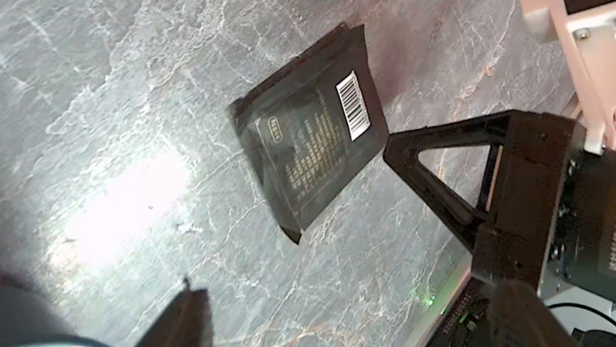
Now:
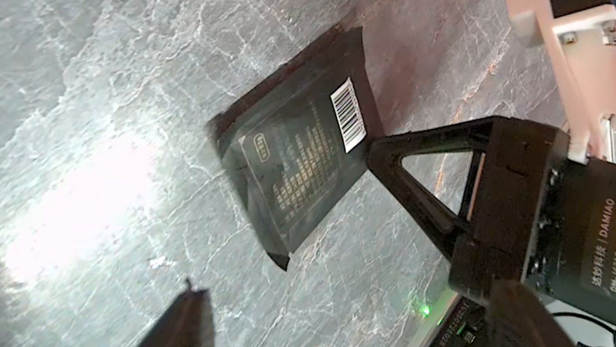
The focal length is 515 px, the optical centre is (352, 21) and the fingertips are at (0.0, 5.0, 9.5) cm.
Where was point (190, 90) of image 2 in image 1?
[214, 76]
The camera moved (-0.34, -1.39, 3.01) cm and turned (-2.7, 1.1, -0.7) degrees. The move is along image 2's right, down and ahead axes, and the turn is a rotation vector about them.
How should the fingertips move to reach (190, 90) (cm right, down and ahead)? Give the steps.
Match in image 1: (214, 76)
Lens distortion: small
With the camera's turn undone = (214, 76) rotated by (2.7, -1.1, 0.7) degrees = (203, 50)
Disparity in y = 50 - 90 = -40 px
Pixels from centre = 50 - 21 = 29 px
Depth = (focal length * move down - pixels from centre * move ahead) / disparity = (515 * (-1.39) - 29 * 3.01) / (-40) = (-715.85 - 87.29) / (-40) = -803.14 / (-40) = 20.1 cm
Right of the camera: about -6.3 cm
Down from the camera: about 2.5 cm
From the fingertips = (right, down, depth) - fingertips = (-6.3, 2.5, 20.1) - (0.0, 5.0, 9.5) = (-6.3, -2.5, 10.6) cm
Between the fingers? no
